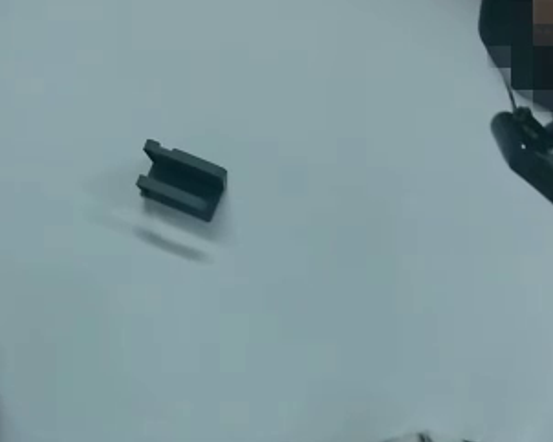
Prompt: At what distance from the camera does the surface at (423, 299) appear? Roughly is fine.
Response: 27 inches.

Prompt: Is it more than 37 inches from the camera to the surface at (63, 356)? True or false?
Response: False.

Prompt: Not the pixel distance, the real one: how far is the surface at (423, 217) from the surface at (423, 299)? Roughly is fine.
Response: 8 inches.

